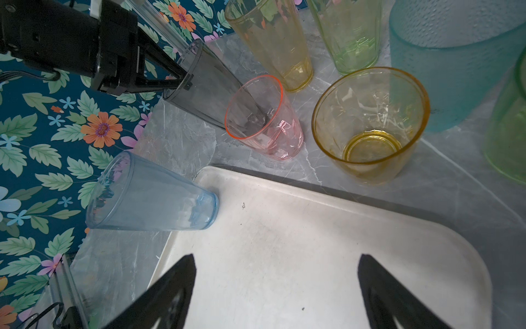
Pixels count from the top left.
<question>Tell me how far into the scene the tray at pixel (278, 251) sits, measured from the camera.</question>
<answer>Maybe 22.8 cm.</answer>
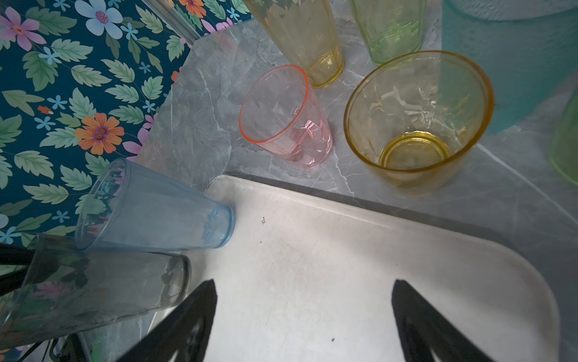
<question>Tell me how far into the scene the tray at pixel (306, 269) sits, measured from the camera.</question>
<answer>Maybe 21.8 cm.</answer>
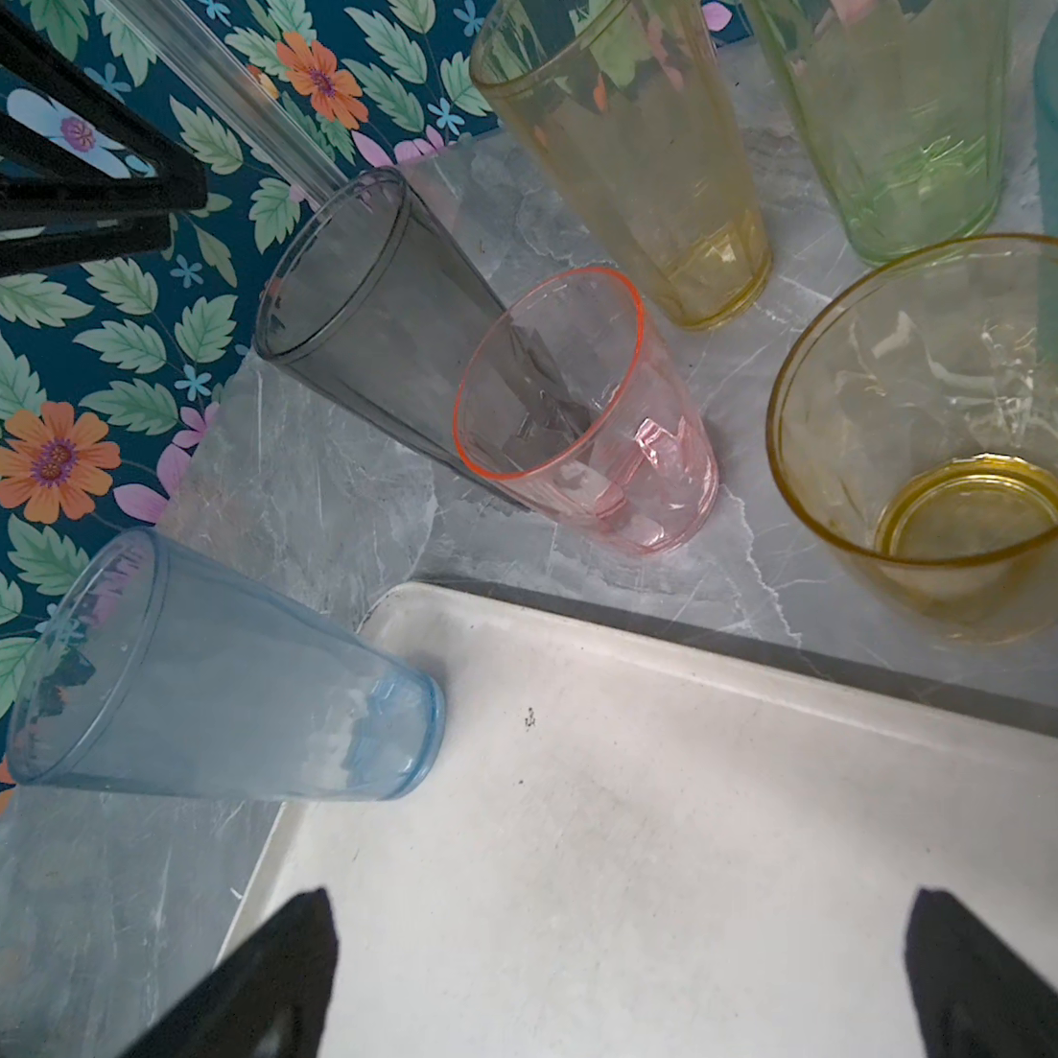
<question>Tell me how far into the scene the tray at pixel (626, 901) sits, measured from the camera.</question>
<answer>Maybe 23.2 cm.</answer>
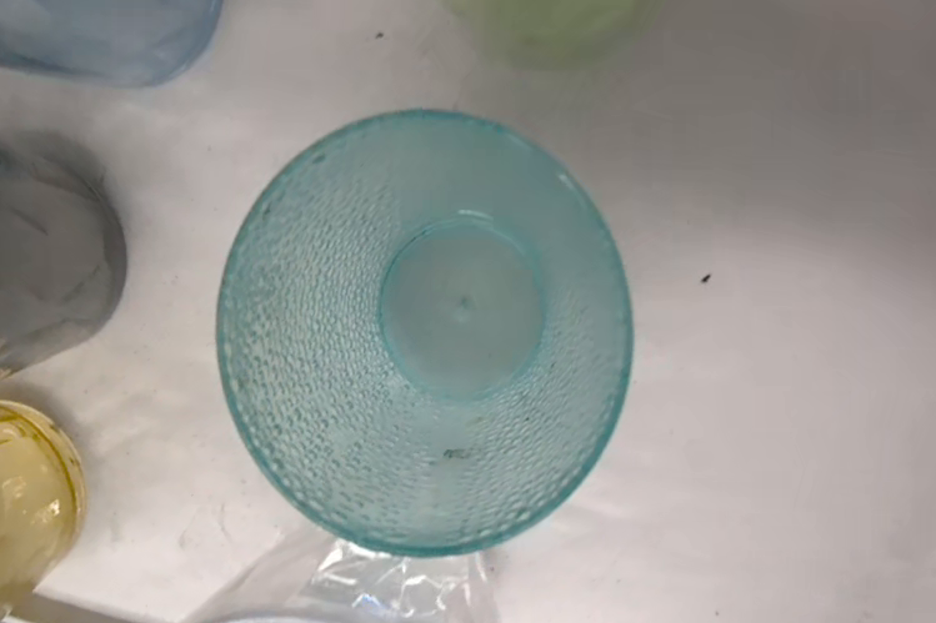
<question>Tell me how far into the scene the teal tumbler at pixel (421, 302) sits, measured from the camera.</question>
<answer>Maybe 16.2 cm.</answer>
